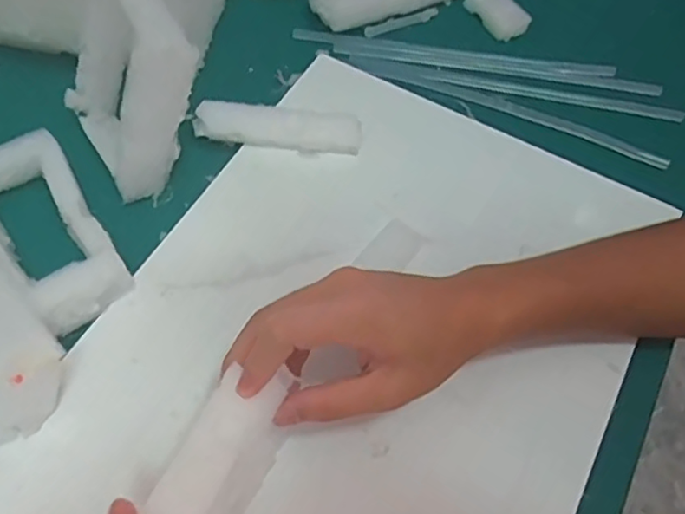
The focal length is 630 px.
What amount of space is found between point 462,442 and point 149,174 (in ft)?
0.888

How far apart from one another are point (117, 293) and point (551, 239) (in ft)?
0.958

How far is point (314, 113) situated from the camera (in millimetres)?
464

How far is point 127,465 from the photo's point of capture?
1.132ft

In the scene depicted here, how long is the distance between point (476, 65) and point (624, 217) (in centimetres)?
17.8

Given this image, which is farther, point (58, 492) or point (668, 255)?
point (668, 255)

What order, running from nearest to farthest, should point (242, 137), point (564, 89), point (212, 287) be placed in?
point (212, 287) < point (242, 137) < point (564, 89)

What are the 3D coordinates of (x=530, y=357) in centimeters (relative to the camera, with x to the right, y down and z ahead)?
(11.7, 6.3, 39.5)

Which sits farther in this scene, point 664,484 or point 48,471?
point 664,484

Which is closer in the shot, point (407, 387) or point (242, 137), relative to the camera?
point (407, 387)

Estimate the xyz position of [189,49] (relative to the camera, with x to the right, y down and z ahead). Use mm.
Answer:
(-90, -122, 368)

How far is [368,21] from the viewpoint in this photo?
21.24 inches

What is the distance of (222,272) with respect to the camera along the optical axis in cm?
40.7

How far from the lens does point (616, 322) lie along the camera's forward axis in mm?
374

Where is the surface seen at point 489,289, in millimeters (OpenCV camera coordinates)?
(80, 18, 347)

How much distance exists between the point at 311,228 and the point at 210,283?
7.9cm

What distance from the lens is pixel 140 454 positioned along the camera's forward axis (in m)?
0.348

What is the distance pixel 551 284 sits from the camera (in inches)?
13.58

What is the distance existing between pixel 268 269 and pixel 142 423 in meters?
0.124

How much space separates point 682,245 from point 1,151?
1.449 ft

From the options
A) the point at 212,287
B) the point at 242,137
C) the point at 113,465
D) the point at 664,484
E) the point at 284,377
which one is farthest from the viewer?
the point at 664,484

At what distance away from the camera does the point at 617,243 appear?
15.17 inches

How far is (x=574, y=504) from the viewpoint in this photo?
35.5 centimetres
